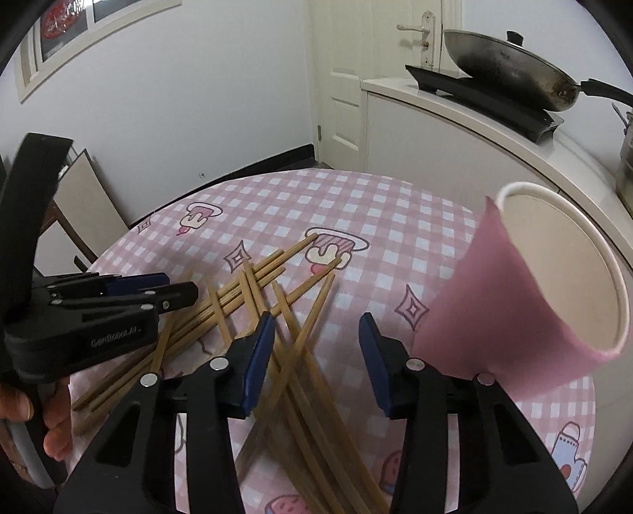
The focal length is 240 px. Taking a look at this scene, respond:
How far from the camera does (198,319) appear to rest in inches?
6.23

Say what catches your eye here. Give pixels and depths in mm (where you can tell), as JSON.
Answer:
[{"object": "frying pan", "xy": [510, 71]}, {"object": "white counter", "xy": [454, 118], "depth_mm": 271}, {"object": "pink paper cup", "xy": [526, 300]}]

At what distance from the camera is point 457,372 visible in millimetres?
86

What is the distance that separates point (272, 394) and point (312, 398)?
2.4 centimetres

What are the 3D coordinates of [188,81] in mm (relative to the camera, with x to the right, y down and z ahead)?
(-668, -925, 905)

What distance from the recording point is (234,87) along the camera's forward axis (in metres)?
1.069

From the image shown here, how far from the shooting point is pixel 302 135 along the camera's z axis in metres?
1.510

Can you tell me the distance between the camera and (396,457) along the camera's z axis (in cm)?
9.6

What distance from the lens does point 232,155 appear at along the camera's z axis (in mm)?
1368

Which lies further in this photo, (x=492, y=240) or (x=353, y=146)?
(x=353, y=146)

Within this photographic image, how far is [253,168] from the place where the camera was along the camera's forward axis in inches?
58.95

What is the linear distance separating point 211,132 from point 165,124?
28.5 centimetres

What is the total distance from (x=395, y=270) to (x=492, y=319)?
11.8cm

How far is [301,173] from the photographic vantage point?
0.276 m

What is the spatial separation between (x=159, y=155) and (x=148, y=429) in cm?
148.9

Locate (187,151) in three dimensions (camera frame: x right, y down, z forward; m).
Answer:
(-0.741, -0.619, 1.186)

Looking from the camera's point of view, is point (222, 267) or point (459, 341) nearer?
point (459, 341)

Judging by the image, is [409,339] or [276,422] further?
[409,339]
